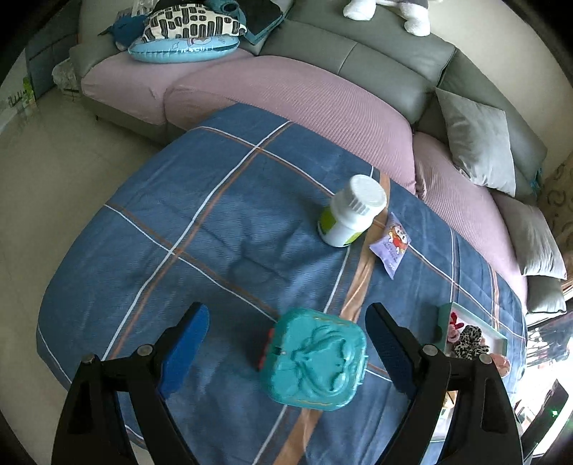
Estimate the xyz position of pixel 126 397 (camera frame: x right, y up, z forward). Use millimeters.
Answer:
(-169, -161, 144)

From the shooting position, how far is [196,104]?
0.47 m

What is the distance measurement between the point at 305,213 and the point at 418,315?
9.29 inches

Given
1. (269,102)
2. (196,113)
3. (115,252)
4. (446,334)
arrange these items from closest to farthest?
(115,252)
(446,334)
(269,102)
(196,113)

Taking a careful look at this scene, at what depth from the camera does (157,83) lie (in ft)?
1.54

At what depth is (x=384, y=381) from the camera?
0.744 ft

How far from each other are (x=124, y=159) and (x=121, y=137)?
0.589 feet

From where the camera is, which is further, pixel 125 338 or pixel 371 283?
pixel 371 283

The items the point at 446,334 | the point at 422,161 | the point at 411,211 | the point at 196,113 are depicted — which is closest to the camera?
the point at 446,334

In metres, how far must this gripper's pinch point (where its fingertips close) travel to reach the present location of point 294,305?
0.12

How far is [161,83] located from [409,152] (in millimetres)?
810

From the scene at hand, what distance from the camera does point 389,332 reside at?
0.08 m

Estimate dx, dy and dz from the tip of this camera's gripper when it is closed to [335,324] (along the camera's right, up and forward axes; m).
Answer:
(0.041, -0.030, 0.038)

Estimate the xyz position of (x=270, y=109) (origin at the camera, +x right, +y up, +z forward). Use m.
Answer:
(-0.035, 0.317, 0.440)

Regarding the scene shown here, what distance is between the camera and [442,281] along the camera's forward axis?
32.4 cm

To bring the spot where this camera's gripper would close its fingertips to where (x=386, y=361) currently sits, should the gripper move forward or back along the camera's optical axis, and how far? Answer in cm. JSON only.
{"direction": "back", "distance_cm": 5.1}

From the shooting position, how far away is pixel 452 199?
475 millimetres

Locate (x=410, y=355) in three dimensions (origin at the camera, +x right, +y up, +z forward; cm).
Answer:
(4.7, -4.1, 6.6)

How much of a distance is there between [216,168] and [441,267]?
0.42 meters

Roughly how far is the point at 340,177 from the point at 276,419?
0.37m

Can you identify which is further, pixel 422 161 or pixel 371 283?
pixel 422 161

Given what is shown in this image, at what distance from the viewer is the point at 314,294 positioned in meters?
0.26

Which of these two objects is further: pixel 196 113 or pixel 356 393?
pixel 196 113

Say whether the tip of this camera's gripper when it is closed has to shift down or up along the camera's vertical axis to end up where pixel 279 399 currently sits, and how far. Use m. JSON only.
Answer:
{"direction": "down", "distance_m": 0.081}

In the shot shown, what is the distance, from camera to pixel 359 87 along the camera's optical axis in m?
0.67

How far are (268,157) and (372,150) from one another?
0.28 m

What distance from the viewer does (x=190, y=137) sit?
0.32 m
